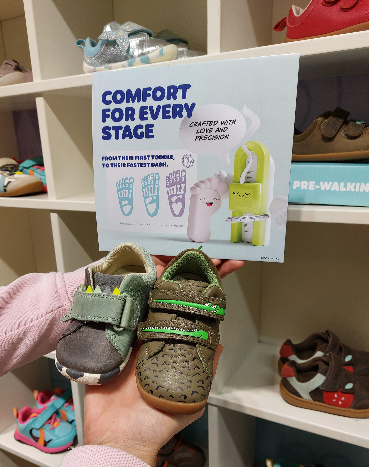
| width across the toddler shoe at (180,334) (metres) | 0.07 |
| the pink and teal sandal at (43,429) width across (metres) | 0.07 |
